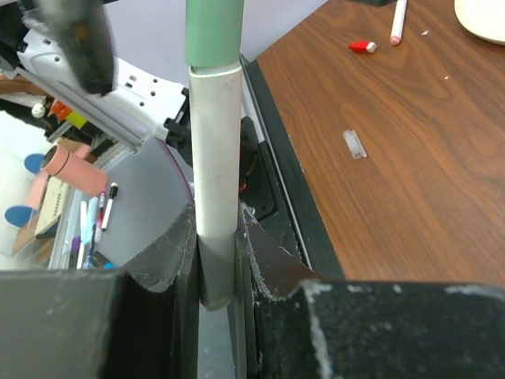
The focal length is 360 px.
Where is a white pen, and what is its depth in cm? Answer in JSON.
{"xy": [398, 19], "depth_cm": 48.1}
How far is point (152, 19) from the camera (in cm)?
64.8
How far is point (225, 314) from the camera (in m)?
0.426
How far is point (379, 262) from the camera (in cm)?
34.4
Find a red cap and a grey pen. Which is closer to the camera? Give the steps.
Red cap: at (362, 46), depth ≈ 49.6 cm
Grey pen: at (216, 169), depth ≈ 9.2 cm
Depths: 9.2 < 49.6
Closer to the camera: grey pen
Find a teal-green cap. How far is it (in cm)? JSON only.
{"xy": [216, 5], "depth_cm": 7.1}
